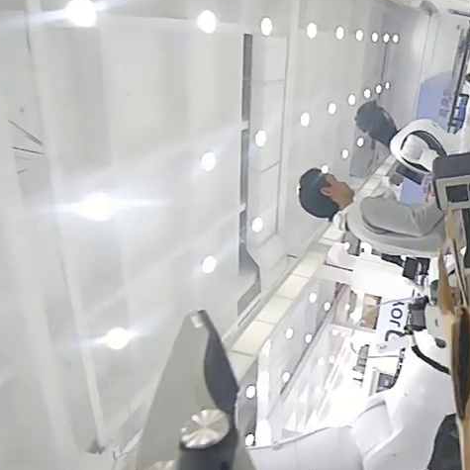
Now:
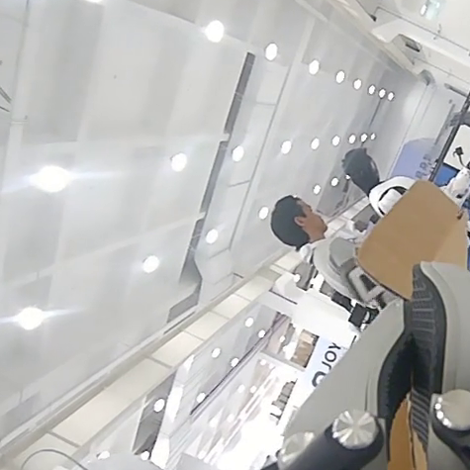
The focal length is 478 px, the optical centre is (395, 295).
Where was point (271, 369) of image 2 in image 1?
[344, 337]
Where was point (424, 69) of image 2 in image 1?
[424, 0]
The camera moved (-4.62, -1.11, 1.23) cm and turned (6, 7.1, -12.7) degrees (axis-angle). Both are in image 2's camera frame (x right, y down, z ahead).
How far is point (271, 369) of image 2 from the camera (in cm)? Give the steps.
Match in image 1: (344, 337)
Lens distortion: small
With the camera's turn undone = (344, 337) rotated by (-6, -7.1, 12.7) degrees = (268, 370)
Disparity in x = 268 - 271 = -3 px, too small to triangulate
Depth by eye ~ 677.6 cm
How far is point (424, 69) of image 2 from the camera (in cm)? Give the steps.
Match in image 1: (424, 0)
Lens distortion: too large to triangulate
Depth by eye ~ 697.2 cm
